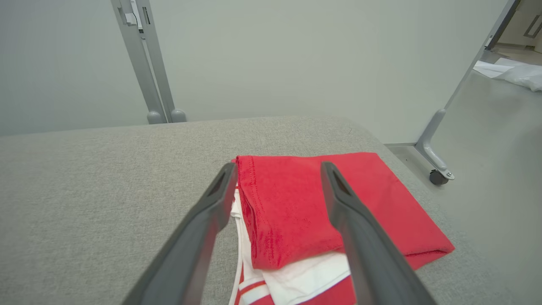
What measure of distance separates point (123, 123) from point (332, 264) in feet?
2.275

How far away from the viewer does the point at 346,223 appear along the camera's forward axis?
3.10 inches

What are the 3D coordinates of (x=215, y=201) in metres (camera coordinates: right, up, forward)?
(-0.021, -0.019, 0.082)

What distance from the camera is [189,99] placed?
2.055 ft

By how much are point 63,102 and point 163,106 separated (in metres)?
0.256

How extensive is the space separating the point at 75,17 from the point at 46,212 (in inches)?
19.07

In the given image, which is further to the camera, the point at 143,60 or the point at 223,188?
the point at 143,60

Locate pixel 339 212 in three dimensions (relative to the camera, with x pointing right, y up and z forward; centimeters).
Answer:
(2.8, -2.4, 8.4)

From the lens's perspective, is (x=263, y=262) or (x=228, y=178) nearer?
(x=228, y=178)

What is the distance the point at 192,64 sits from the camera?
56.4 centimetres

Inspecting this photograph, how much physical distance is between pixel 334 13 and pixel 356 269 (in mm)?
635

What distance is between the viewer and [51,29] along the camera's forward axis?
1.459 feet

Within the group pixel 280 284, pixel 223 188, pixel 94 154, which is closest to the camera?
pixel 223 188

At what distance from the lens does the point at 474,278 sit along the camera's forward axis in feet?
0.632

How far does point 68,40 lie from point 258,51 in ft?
1.493

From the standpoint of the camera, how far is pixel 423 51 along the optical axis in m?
0.641

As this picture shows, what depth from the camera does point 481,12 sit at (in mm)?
576

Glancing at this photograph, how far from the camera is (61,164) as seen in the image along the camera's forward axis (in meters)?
0.262

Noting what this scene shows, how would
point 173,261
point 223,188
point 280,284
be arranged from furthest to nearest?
1. point 280,284
2. point 223,188
3. point 173,261

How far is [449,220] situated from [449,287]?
0.085 m

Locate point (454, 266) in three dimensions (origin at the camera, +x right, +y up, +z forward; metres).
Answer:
(0.184, -0.114, 0.201)

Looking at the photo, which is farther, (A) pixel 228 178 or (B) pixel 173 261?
(A) pixel 228 178

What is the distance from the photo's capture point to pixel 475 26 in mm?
602
